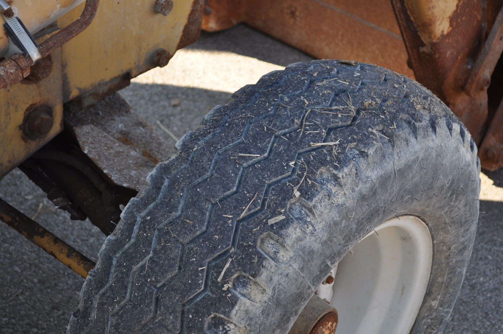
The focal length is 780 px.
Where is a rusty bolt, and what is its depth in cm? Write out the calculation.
Position in the image: (38, 122)
Opposite edges: (29, 136), (49, 108)
Size in the image = sqrt((49 - 29)^2 + (136 - 108)^2) = 34 px
Actual size: about 5.6 cm
Distance from the camera = focal length * actual size / size in the image = 780 * 5.6 / 34 = 128.5 cm
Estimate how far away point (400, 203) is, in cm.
124.3
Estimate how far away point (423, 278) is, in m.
1.46
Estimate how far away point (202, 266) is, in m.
1.09
